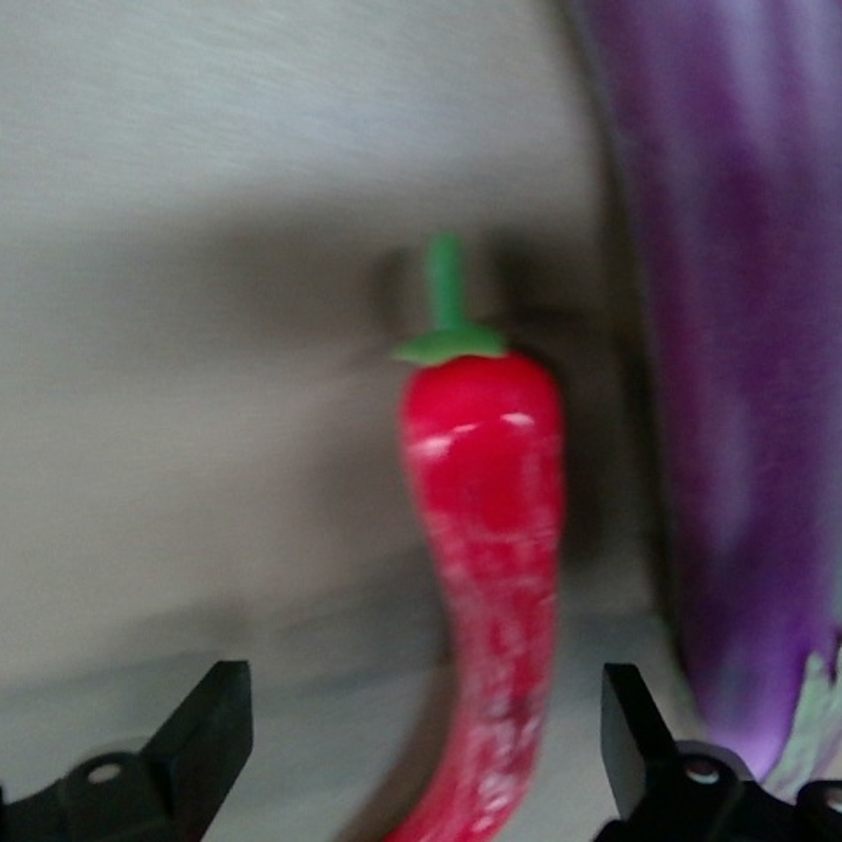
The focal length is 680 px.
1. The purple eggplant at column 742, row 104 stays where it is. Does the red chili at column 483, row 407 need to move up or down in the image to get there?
Up
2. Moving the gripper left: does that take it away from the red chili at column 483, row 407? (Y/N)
Y
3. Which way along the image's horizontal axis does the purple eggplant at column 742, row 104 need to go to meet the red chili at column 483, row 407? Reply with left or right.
Left
